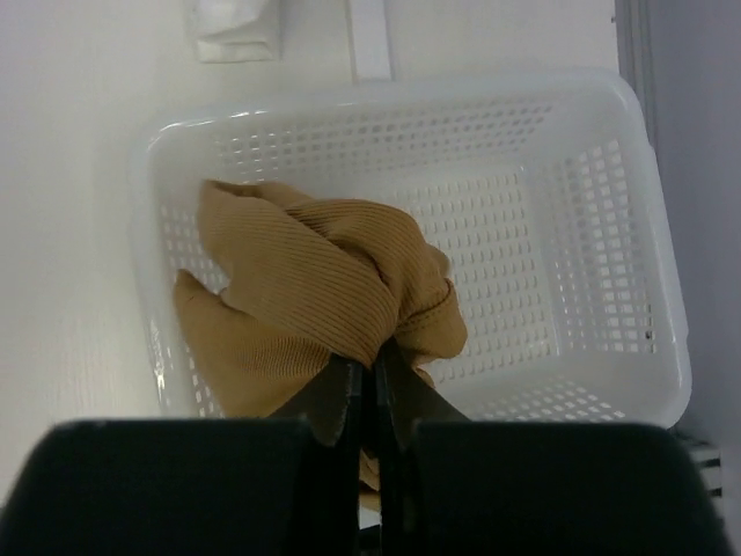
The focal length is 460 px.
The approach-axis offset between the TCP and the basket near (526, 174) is 0.258 meters.
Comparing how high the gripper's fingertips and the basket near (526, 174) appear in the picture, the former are lower.
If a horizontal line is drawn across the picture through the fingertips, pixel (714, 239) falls above it.
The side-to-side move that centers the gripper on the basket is 0.140 meters right.
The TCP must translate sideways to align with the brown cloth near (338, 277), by 0.008 meters left.
